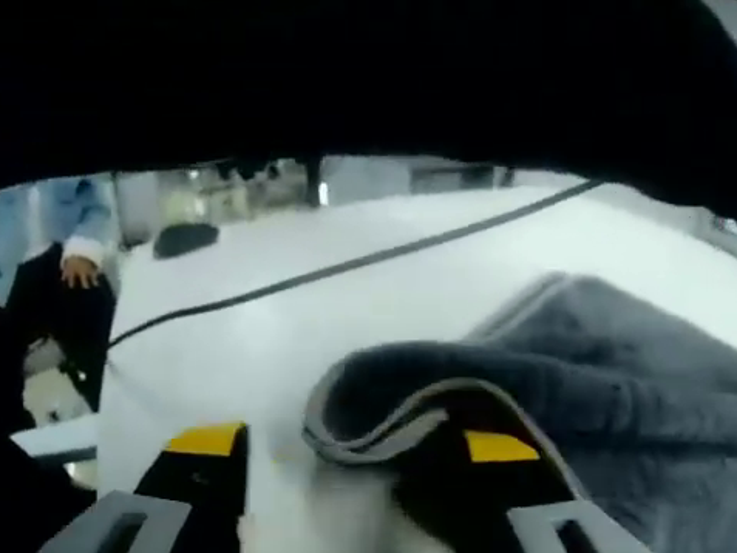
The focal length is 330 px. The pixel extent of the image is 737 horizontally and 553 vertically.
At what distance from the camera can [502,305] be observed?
27.3cm

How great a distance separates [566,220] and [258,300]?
599 mm

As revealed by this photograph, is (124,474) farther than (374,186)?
No

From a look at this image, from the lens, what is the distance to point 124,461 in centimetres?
11.6

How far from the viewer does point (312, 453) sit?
0.462ft

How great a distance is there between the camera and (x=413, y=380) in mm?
142

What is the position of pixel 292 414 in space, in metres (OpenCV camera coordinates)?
(-0.040, 0.075, 0.164)

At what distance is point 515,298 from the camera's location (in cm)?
28.4

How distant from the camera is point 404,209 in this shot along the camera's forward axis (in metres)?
0.584

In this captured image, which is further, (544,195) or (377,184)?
(377,184)

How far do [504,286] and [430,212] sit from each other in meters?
0.288

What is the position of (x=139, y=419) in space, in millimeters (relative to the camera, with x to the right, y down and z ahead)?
(-132, 84, 144)

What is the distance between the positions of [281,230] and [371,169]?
2.071 m

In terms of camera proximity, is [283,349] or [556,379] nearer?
[556,379]

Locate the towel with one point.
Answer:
[629,390]

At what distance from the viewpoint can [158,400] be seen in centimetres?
16.0

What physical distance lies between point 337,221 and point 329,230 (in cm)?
5.0

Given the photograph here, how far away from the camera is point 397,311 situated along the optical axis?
26.4 cm
